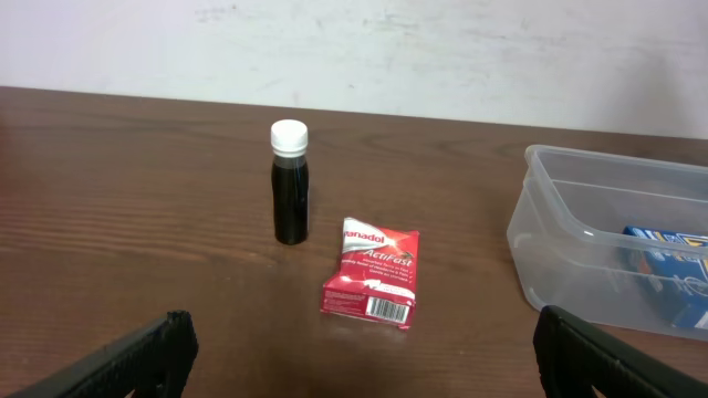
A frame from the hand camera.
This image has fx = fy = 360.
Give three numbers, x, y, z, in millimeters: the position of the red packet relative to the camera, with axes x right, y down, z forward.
14, 63, 267
